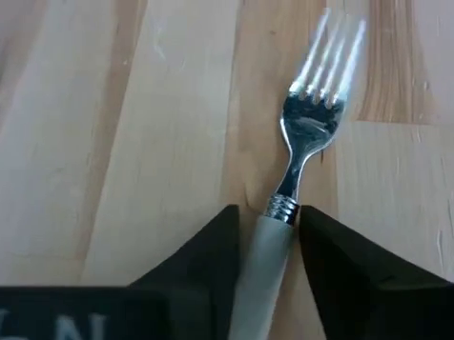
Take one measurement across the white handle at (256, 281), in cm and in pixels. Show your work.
Actual span ≈ 1.1 cm
Endpoints: (239, 277), (278, 287)
Span in the image = √((278 - 239)² + (287 - 277)²) = 40 px
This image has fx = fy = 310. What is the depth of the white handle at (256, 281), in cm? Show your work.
Depth = focal length · actual span / span in the image = 310 · 1.1 / 40 = 8.5 cm
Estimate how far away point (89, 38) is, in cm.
11.0
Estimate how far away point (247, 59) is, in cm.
10.8
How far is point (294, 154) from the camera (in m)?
0.095
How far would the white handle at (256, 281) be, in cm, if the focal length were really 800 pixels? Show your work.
Depth = focal length · actual span / span in the image = 800 · 1.1 / 40 = 22.0 cm
